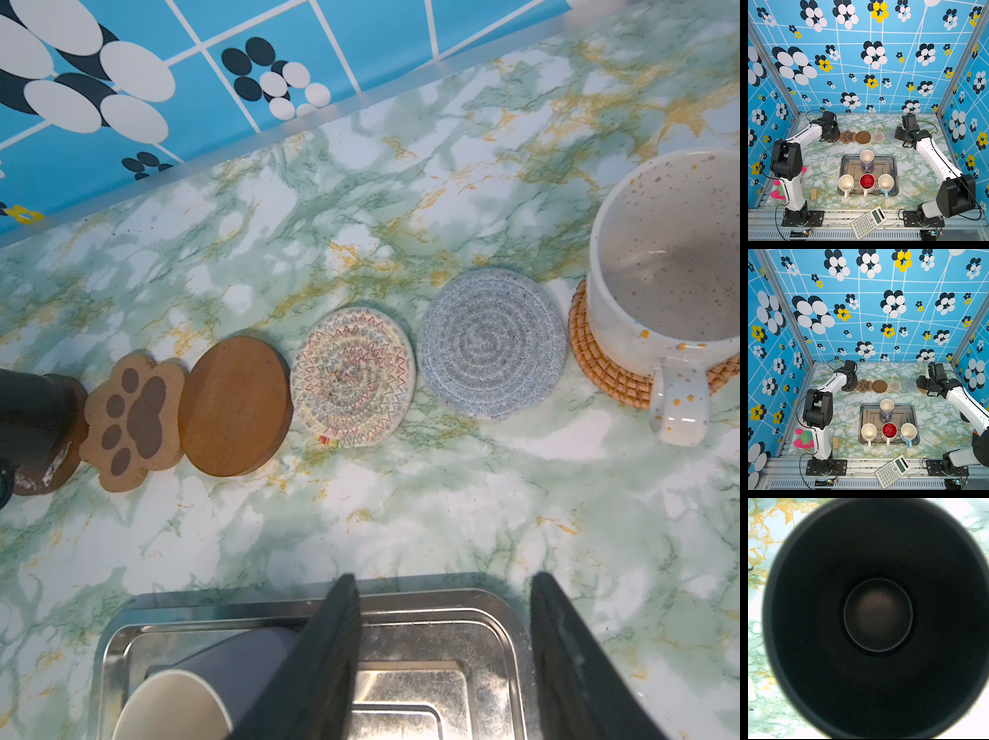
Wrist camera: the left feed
The rattan coaster near 597,366 sits 21.6 centimeters from the gripper's fingertips.
Centering the tool tip on the grey-blue round near 494,343 calls for a sideways translation of 4.2 centimeters to the right.
Along the tool axis, the grey-blue round near 494,343 sits beyond the tool tip by 21.0 centimeters.
